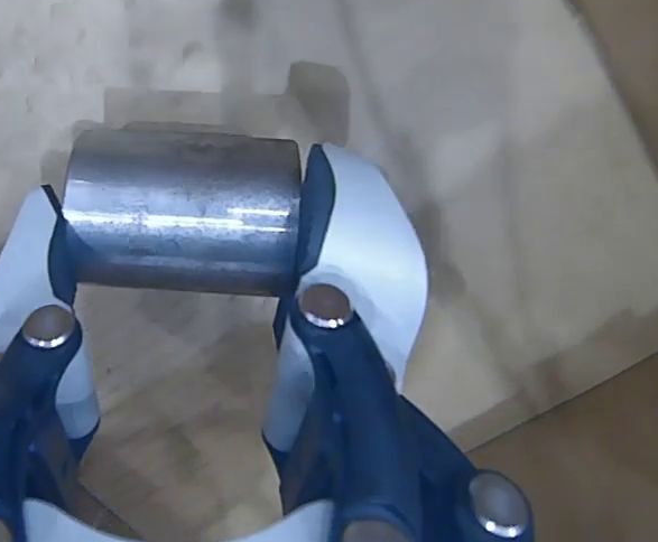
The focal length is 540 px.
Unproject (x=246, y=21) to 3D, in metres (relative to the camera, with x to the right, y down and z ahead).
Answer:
(-0.020, -0.061, 0.130)

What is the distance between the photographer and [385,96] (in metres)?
0.15

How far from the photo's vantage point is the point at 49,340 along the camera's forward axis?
0.08 m

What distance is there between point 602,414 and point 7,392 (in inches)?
7.38

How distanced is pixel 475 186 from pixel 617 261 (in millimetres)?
53

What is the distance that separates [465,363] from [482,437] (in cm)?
3.4

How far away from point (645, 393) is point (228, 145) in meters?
0.16

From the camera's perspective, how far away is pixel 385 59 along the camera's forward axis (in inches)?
5.58

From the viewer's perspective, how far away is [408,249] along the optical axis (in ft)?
0.33

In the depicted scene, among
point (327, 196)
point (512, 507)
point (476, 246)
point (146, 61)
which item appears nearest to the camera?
point (512, 507)

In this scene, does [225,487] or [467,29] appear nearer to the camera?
[467,29]

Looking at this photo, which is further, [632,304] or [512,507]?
[632,304]

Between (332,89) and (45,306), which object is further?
(332,89)

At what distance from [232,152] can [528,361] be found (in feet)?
0.44

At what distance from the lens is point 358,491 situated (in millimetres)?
69

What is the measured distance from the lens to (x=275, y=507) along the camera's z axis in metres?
0.22

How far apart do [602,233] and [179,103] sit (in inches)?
5.14

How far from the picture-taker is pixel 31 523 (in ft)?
0.20

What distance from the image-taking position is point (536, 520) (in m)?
0.19

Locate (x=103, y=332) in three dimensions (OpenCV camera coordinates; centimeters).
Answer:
(-7.2, 2.3, 17.0)

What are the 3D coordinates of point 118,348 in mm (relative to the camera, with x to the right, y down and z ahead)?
(-68, 28, 174)

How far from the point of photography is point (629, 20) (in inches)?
4.97

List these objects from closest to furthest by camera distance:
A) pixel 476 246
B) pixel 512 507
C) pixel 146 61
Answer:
1. pixel 512 507
2. pixel 146 61
3. pixel 476 246
